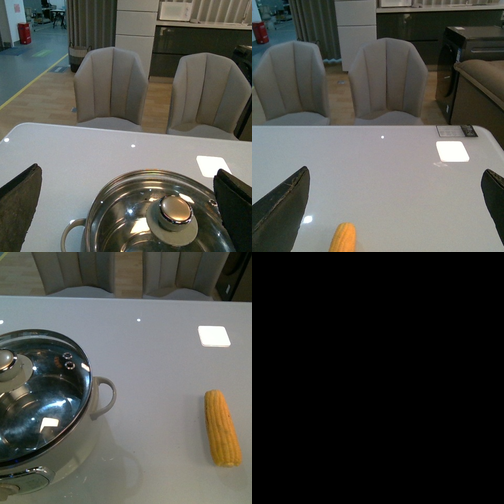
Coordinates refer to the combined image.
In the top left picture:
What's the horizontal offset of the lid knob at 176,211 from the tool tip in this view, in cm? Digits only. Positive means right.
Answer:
8.1
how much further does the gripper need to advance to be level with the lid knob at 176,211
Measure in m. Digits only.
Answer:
0.105
